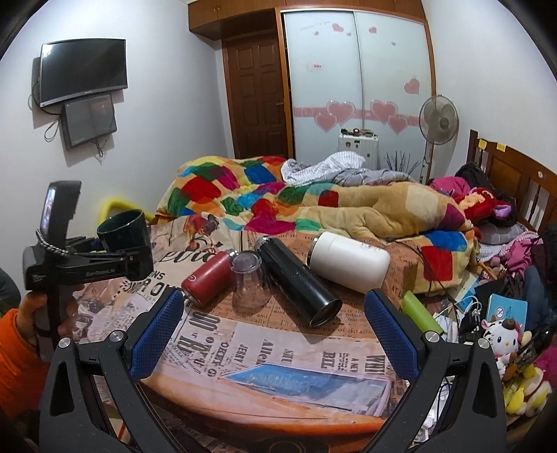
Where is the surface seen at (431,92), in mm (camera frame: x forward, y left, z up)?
(1366, -1611, 1390)

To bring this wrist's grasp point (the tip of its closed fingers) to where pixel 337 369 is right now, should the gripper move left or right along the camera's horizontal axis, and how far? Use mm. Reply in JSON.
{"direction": "right", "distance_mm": 95}

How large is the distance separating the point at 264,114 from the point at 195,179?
213.8cm

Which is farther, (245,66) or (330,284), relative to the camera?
(245,66)

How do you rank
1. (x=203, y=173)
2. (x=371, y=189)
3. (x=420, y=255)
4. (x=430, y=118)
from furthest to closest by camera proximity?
(x=430, y=118)
(x=203, y=173)
(x=371, y=189)
(x=420, y=255)

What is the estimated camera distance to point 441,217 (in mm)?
561

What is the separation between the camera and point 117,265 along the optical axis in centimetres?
17.6

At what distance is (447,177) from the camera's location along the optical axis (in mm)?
1027

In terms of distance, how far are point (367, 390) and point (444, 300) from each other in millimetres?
461

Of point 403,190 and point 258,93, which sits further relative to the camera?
point 258,93

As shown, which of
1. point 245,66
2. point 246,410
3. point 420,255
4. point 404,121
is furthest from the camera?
point 245,66

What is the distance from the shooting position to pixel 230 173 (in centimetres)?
103.4

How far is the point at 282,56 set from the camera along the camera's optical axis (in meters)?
1.60

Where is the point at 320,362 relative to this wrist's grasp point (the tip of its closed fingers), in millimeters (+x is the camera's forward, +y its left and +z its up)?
(138, -71, -157)

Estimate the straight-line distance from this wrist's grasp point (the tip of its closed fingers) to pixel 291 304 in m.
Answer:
0.26

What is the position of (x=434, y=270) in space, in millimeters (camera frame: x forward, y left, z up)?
(477, -467, -114)

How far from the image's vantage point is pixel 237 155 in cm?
299.8

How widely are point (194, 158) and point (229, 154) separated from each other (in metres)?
0.90

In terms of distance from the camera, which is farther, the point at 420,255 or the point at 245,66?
the point at 245,66

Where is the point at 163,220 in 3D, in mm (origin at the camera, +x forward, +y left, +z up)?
(937, 515, 49)

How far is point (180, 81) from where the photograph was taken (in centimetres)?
169.1

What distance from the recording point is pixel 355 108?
1.75 meters

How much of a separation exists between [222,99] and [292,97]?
1222 mm

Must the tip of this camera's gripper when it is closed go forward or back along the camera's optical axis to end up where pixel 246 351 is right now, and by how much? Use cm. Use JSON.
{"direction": "forward", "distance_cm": 16.8}

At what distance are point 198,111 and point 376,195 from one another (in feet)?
7.43

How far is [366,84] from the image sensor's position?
1579mm

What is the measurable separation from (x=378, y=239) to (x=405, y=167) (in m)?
1.77
